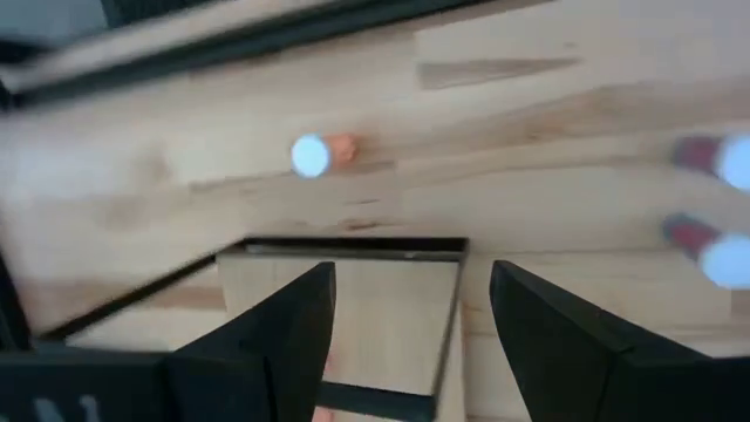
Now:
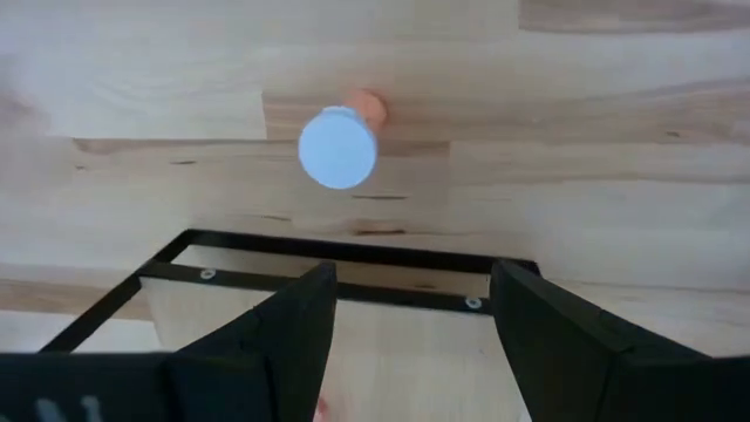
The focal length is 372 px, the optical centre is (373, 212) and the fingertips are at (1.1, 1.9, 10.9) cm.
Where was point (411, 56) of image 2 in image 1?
[365, 112]
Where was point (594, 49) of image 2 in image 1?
[467, 93]
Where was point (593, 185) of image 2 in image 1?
[491, 178]
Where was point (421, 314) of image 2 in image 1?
[389, 264]
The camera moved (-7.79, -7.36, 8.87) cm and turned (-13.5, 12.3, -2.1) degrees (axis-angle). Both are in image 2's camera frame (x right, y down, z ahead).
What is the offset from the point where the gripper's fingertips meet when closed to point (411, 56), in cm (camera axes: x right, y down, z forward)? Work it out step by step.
Same point in image 1: (365, 112)
Lens distortion: small
Corrected for the turn = (365, 112) rotated by (13.5, -12.3, 2.1) degrees = (284, 3)
Shift in x = 284 - 411 = -127 px
Pixels from centre = 284 - 373 = -89 px
Depth = (focal length · move right - pixels from centre · move ahead) / shift = (372 · (-7.79) - (-89) · 8.87) / (-127) = (-2897.88 - (-789.43)) / (-127) = -2108.45 / (-127) = 16.6 cm
Right of the camera = (x - centre x) · depth / focal length = (411 - 373) · 16.6 / 372 = 1.7 cm
Down from the camera = (y - centre y) · depth / focal length = (56 - 212) · 16.6 / 372 = -7.0 cm
Offset = (right, down, depth) - fingertips = (1.7, -7.0, 16.6) - (1.1, 1.9, 10.9) = (0.6, -8.9, 5.7) cm
Would the fingertips close on that exact spot? no
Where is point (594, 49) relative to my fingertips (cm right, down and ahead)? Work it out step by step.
Same point in image 1: (467, 93)
Lens distortion: small
Corrected for the turn = (467, 93) rotated by (13.5, -12.3, 2.1) degrees = (397, -5)
Shift in x = 397 - 594 = -197 px
Pixels from centre = 397 - 373 = 24 px
Depth = (focal length · move right - pixels from centre · move ahead) / shift = (372 · (-7.79) - 24 · 8.87) / (-197) = (-2897.88 - 212.88) / (-197) = -3110.76 / (-197) = 15.8 cm
Right of the camera = (x - centre x) · depth / focal length = (594 - 373) · 15.8 / 372 = 9.4 cm
Down from the camera = (y - centre y) · depth / focal length = (49 - 212) · 15.8 / 372 = -6.9 cm
Offset = (right, down, depth) - fingertips = (9.4, -6.9, 15.8) - (1.1, 1.9, 10.9) = (8.3, -8.8, 4.9) cm
Would the fingertips close on that exact spot? no
